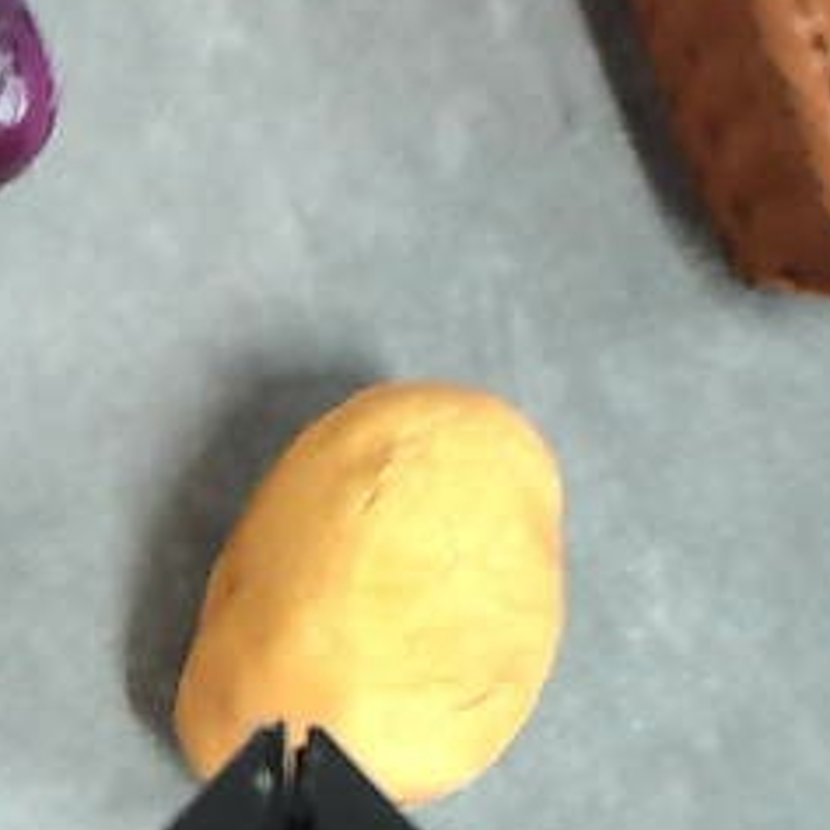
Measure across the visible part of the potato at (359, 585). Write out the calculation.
True span ≈ 6.3 cm
Opposite edges: (210, 567), (565, 610)
Span in the image = √((565 - 210)² + (610 - 567)²) = 358 px
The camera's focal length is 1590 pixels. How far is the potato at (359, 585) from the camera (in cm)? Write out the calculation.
Distance from the camera = focal length · true span / span in the image = 1590 · 6.3 / 358 = 28.0 cm
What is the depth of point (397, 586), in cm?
26.1
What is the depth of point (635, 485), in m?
0.376
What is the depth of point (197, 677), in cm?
27.1
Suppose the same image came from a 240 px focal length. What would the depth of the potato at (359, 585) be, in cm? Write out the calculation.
Distance from the camera = focal length · true span / span in the image = 240 · 6.3 / 358 = 4.2 cm
